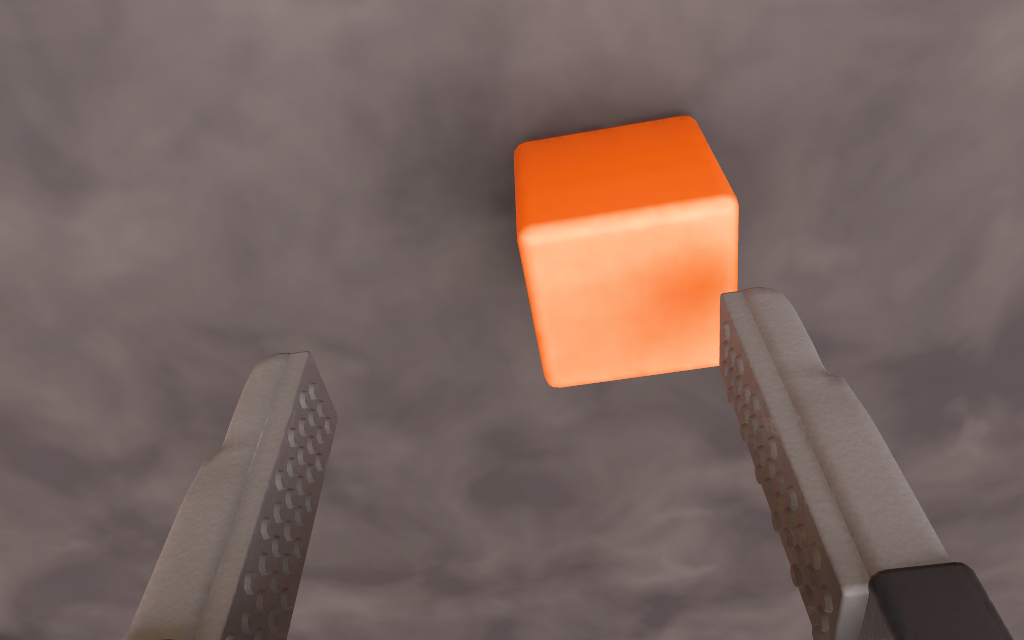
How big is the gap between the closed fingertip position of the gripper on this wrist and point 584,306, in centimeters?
2.0

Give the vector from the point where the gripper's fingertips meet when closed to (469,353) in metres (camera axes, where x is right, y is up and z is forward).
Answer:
(-0.012, -0.002, 0.072)

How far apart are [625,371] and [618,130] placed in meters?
0.051

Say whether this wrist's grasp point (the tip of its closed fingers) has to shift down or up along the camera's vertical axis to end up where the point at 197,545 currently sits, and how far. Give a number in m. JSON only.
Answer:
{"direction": "down", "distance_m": 0.023}

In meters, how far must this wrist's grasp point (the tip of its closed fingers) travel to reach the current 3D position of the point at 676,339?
0.036

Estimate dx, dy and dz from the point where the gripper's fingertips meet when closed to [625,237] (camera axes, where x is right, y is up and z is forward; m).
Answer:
(0.019, 0.021, 0.003)

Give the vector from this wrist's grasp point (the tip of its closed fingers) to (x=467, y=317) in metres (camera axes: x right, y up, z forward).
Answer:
(-0.013, 0.007, 0.064)

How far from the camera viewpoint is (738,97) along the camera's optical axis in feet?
0.523

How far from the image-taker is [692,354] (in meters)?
0.150

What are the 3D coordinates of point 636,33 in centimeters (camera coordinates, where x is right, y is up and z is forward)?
(2.5, 5.8, 15.1)

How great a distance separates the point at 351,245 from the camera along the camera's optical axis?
0.180 meters

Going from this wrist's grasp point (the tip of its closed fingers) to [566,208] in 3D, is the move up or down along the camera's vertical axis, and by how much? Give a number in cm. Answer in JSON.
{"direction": "up", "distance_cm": 2.7}

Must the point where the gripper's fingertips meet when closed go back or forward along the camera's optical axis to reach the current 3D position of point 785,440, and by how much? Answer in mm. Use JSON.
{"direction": "back", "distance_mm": 35}

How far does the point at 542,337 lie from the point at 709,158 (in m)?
0.047

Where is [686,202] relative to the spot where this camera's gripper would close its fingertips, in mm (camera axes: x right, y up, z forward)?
(30, 27, 1)

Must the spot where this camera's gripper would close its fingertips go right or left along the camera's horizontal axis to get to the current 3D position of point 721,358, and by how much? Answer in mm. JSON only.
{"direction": "right", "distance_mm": 35}

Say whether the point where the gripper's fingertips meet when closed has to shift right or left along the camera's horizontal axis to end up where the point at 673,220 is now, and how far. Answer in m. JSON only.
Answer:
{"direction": "right", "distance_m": 0.027}

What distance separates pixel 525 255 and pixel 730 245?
37mm

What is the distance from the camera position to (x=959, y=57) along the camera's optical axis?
0.508 feet

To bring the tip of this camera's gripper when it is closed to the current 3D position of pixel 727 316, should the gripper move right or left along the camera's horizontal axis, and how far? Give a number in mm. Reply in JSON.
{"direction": "right", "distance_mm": 33}
